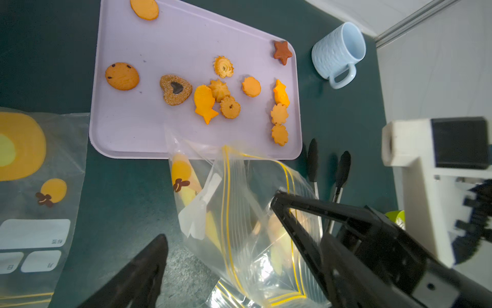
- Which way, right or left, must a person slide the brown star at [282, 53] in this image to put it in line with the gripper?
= left
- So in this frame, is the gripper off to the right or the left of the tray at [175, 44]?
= right
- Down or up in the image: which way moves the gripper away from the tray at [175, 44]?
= down
